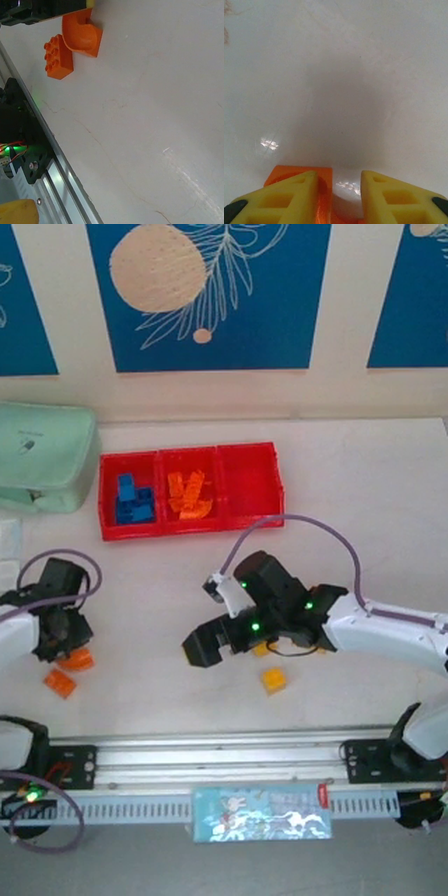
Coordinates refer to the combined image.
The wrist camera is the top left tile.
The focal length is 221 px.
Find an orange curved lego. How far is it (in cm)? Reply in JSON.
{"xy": [81, 32], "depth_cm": 25.8}
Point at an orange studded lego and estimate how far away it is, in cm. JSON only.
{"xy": [58, 56], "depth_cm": 27.7}
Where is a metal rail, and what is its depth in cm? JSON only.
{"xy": [61, 183], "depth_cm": 28.7}
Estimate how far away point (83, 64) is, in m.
0.27
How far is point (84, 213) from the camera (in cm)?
25.5
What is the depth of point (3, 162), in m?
0.34
